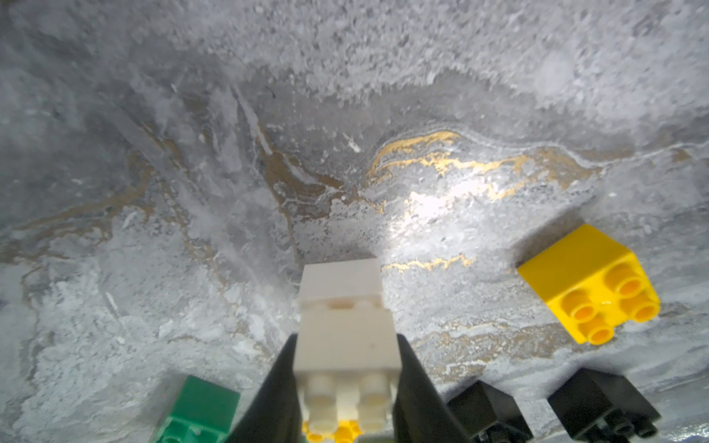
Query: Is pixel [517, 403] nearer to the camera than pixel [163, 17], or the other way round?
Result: Pixel [163, 17].
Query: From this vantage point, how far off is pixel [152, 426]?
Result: 0.158 metres.
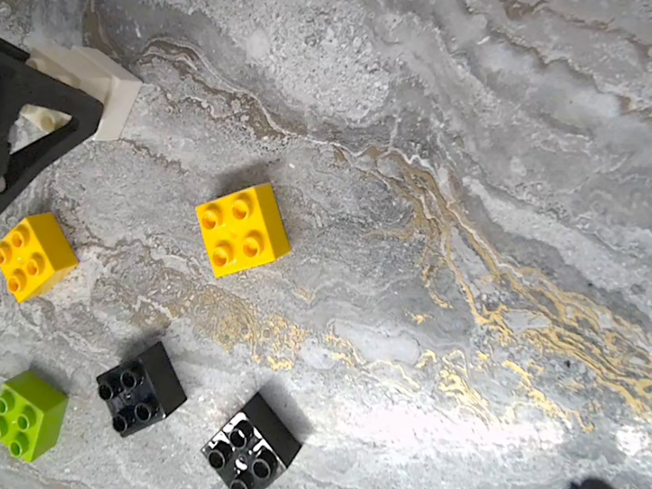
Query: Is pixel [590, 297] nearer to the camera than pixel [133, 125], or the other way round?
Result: Pixel [590, 297].
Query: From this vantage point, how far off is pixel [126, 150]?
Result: 0.293 metres.
